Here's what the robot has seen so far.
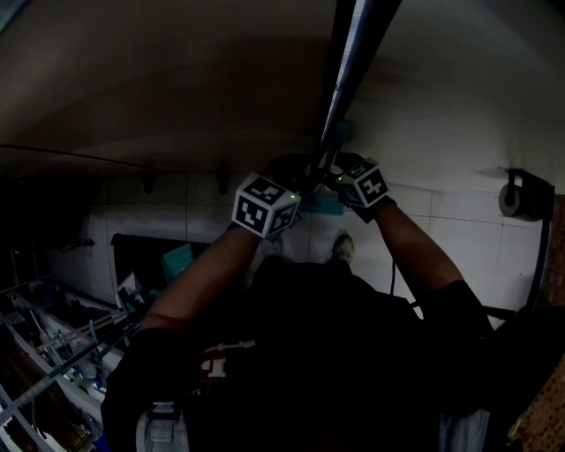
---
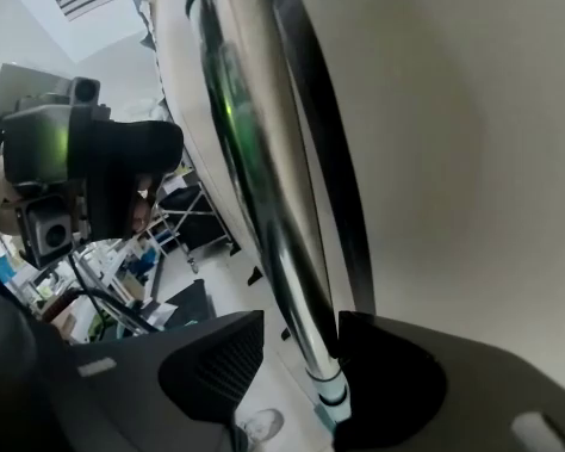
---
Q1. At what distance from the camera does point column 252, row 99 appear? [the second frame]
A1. approximately 4.8 centimeters

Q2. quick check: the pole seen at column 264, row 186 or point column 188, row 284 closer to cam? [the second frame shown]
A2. the pole seen at column 264, row 186

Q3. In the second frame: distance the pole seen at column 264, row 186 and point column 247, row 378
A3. approximately 9.1 centimeters

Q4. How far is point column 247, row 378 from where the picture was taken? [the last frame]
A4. approximately 7.4 centimeters

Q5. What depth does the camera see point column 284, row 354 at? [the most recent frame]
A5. approximately 84.2 centimeters

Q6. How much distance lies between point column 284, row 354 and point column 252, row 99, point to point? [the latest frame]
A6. approximately 107.5 centimeters

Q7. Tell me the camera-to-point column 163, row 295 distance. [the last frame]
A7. approximately 170.9 centimeters

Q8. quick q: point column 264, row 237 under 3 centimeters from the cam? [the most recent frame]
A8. no

